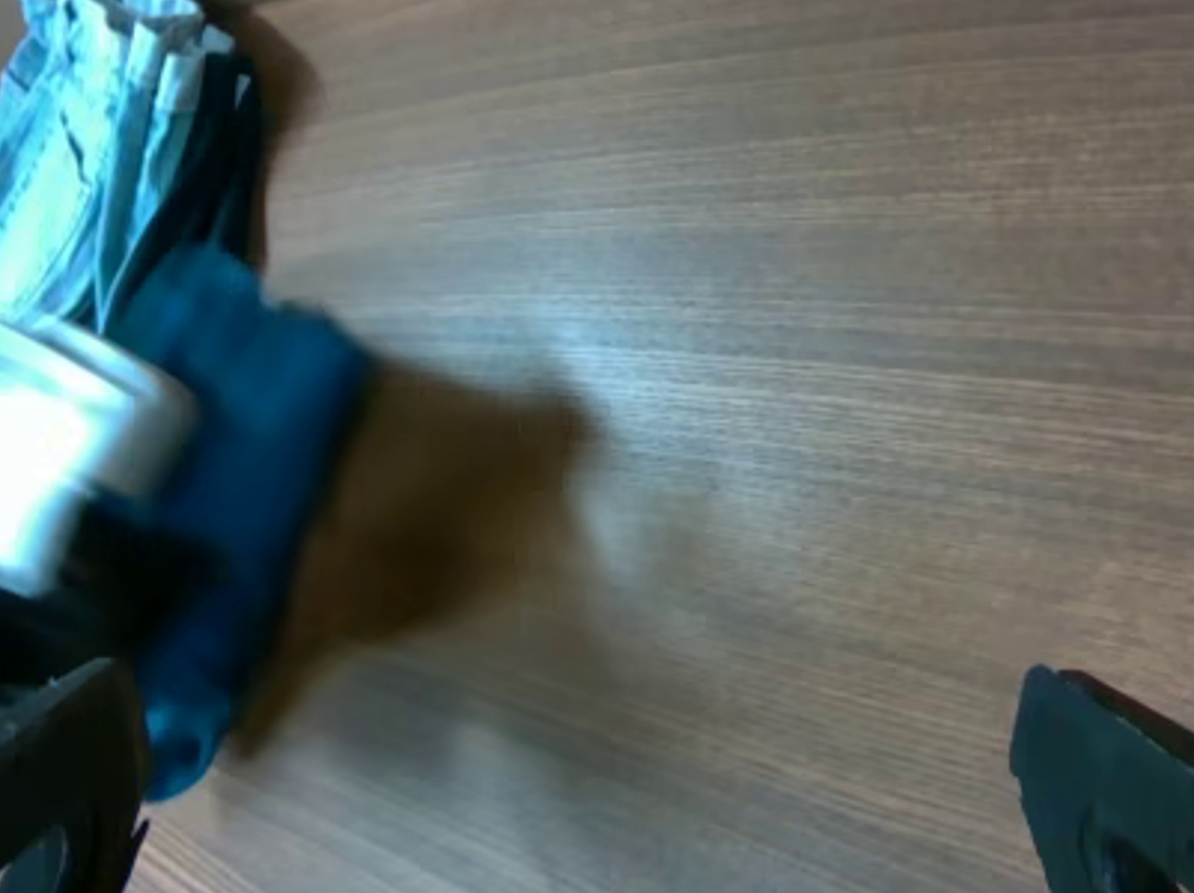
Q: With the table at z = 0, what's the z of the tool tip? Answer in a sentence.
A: The drop is 24.9 cm.
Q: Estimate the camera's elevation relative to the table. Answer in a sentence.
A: It's 33.3 cm up.
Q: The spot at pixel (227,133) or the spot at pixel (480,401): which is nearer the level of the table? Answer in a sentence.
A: It's the spot at pixel (480,401).
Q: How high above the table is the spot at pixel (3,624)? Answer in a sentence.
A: Its height is 18.7 cm.
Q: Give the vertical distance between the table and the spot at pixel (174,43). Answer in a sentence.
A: It's 6.5 cm up.
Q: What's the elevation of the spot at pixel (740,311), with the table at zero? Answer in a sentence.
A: Its height is 0.0 cm.
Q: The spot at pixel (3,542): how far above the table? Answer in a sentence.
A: It's 19.2 cm up.
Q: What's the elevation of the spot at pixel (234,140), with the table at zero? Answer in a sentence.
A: Its height is 1.9 cm.
